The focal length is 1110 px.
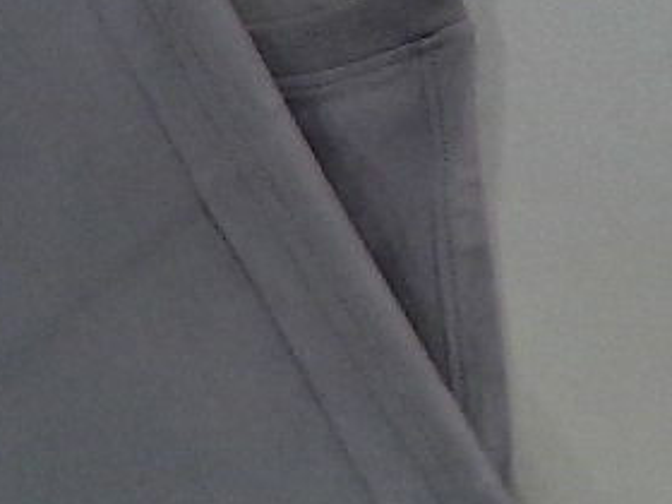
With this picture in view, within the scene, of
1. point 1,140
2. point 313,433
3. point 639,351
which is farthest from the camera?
point 1,140

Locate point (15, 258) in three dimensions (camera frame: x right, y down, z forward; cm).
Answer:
(-9.5, 0.2, 33.4)

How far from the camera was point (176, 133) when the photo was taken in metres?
0.32

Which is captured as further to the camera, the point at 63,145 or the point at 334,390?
the point at 63,145

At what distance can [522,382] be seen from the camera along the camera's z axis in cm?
29.7

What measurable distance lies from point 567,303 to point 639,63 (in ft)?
0.22

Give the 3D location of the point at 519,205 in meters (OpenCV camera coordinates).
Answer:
(0.049, -0.013, 0.295)

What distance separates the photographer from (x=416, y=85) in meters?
0.30

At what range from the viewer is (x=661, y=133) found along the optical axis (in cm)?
28.5

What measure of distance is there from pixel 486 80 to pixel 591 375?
83mm

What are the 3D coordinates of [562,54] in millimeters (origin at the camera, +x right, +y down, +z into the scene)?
(60, -53, 291)

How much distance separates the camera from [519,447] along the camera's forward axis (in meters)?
0.30

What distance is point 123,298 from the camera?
325 mm

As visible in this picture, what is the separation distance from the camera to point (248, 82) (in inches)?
12.02

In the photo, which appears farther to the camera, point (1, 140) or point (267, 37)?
point (1, 140)

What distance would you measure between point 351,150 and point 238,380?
0.07 metres

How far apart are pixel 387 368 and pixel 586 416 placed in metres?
0.05

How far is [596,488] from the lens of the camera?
293mm

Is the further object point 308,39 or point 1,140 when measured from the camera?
point 1,140

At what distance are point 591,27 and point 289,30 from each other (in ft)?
0.27

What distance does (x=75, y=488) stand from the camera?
33.1 centimetres

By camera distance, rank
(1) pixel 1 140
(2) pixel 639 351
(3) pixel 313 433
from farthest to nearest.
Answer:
(1) pixel 1 140 → (3) pixel 313 433 → (2) pixel 639 351

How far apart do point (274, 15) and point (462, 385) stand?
0.373 feet
